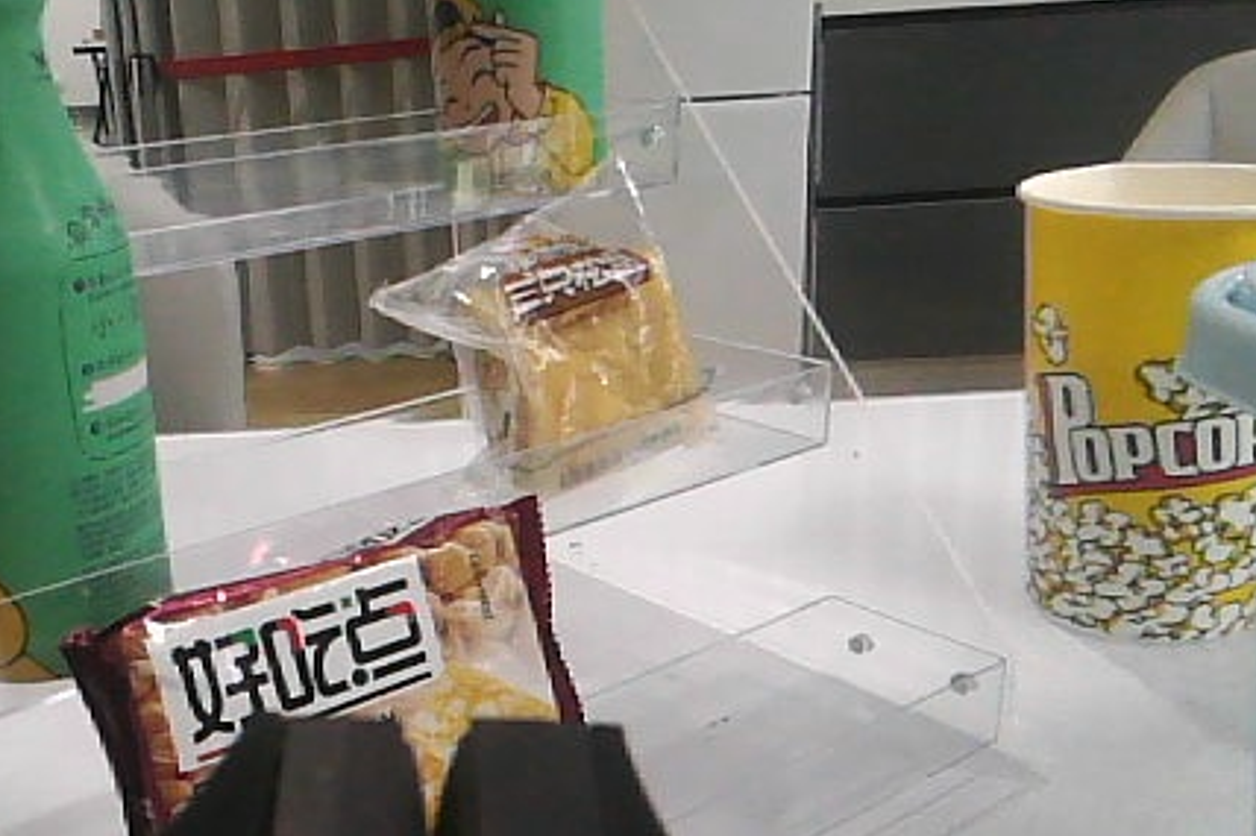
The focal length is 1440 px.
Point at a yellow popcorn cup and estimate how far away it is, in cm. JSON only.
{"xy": [1154, 397], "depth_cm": 53.8}
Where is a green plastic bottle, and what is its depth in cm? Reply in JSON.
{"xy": [13, 300], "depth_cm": 34.9}
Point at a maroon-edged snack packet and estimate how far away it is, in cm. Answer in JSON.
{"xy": [330, 679], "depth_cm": 36.9}
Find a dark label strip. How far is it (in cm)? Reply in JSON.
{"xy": [576, 283], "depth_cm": 47.7}
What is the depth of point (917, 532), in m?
0.70
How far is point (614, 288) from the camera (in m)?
0.48
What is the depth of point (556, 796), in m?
0.10
